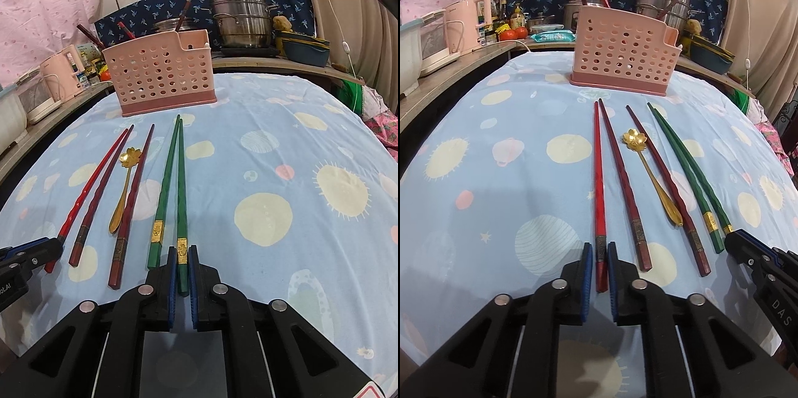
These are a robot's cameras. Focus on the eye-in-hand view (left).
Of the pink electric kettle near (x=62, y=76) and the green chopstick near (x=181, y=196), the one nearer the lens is the green chopstick.
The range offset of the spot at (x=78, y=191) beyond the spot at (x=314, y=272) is 90 mm.
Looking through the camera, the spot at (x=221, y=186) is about 168 mm away.
